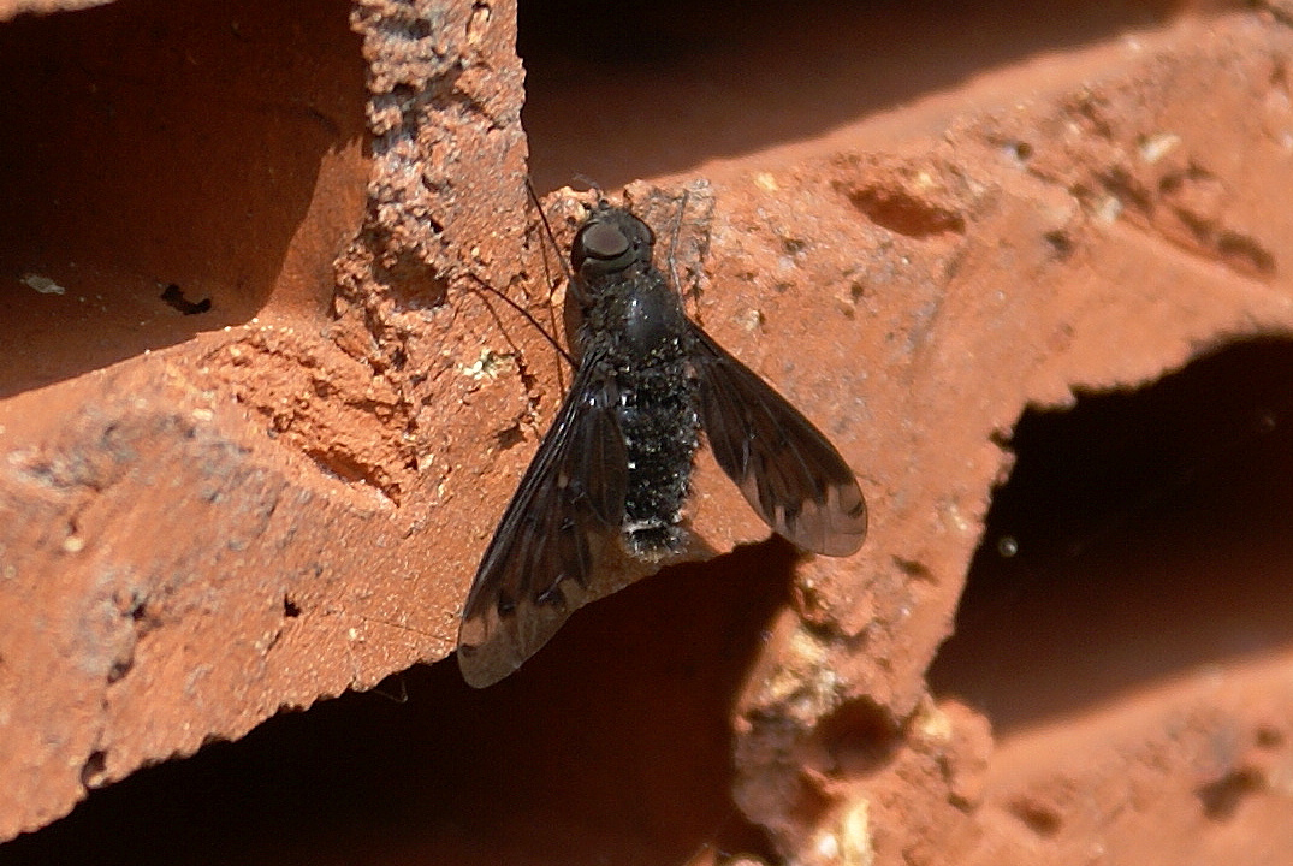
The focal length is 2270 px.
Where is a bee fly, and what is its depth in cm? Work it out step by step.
Location: (640, 455)
Edge pixels: (481, 684), (718, 347)
Span in the image = sqrt((718 - 481)^2 + (684 - 347)^2) = 412 px
True span ≈ 1.3 cm
Depth = focal length * true span / span in the image = 2270 * 1.3 / 412 = 7.2 cm
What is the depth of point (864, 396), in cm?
7.4
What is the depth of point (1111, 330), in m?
0.080
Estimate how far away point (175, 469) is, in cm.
5.9
